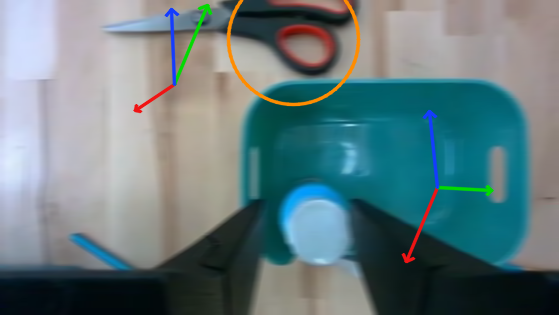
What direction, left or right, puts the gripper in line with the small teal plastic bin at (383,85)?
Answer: Right
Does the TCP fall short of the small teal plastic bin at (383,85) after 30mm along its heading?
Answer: Yes
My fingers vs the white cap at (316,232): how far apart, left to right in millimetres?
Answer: Right by 3mm
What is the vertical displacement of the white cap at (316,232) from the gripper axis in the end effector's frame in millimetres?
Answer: Down by 10mm
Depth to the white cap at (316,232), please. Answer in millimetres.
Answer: Roughly 113mm
